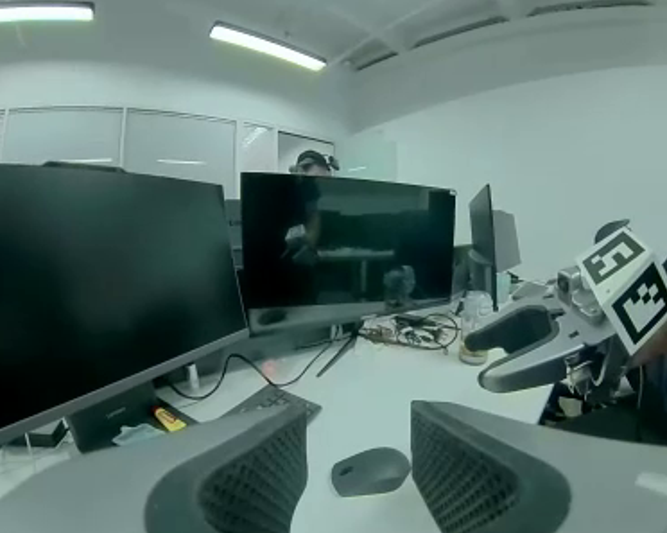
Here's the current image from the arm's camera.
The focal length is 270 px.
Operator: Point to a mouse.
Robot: <372, 472>
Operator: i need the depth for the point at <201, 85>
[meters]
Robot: 2.55m.
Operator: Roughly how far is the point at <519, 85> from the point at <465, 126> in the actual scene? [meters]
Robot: 0.72m.
